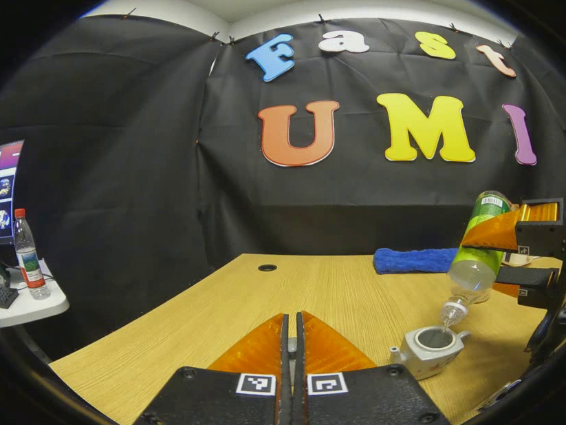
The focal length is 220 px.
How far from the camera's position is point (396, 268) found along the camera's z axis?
0.48m

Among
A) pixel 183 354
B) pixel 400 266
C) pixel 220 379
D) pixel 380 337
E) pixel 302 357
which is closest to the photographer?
pixel 220 379

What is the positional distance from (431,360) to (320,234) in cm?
60.4

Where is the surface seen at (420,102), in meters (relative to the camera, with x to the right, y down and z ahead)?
(0.473, -0.443, 0.566)

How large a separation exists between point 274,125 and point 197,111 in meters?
0.36

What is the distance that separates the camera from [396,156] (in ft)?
2.04

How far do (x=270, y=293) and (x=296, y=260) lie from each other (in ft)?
0.83

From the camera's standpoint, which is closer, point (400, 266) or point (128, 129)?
point (400, 266)

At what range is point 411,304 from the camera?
12.38 inches

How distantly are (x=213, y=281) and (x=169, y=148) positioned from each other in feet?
1.93

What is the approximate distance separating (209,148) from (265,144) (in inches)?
9.15

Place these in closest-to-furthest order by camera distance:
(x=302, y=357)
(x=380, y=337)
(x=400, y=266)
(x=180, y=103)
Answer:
(x=302, y=357), (x=380, y=337), (x=400, y=266), (x=180, y=103)

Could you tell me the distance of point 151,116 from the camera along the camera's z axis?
2.138 feet

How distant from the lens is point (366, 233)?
0.67 metres

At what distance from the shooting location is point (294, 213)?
0.74m

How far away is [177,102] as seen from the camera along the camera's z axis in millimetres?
730

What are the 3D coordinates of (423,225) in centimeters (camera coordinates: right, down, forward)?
(44.6, 4.3, 59.7)

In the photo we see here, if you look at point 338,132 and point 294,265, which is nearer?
point 294,265

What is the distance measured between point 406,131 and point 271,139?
481 millimetres

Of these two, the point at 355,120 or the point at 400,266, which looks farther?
the point at 355,120

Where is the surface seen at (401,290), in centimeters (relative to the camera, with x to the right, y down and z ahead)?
(24.6, 18.2, 38.3)

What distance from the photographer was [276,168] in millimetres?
763

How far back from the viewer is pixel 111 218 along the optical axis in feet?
1.84
